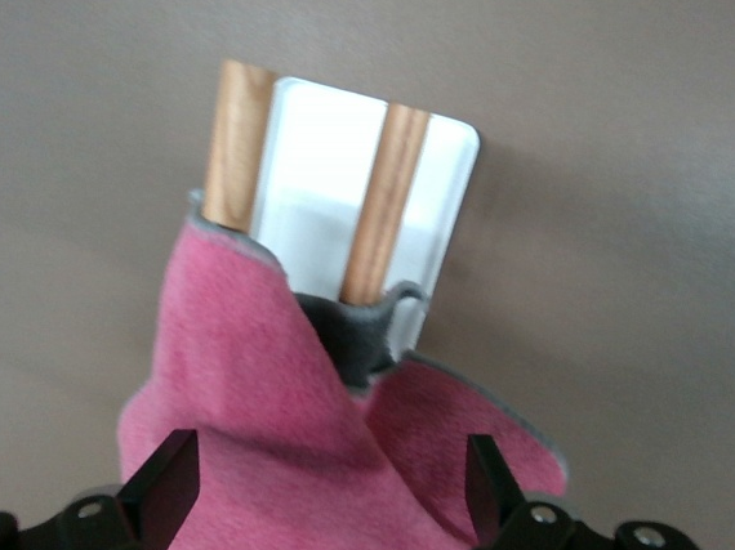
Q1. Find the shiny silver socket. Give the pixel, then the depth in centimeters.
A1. This photo doesn't show any shiny silver socket.

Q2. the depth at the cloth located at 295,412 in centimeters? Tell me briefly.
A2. Close to 15 cm.

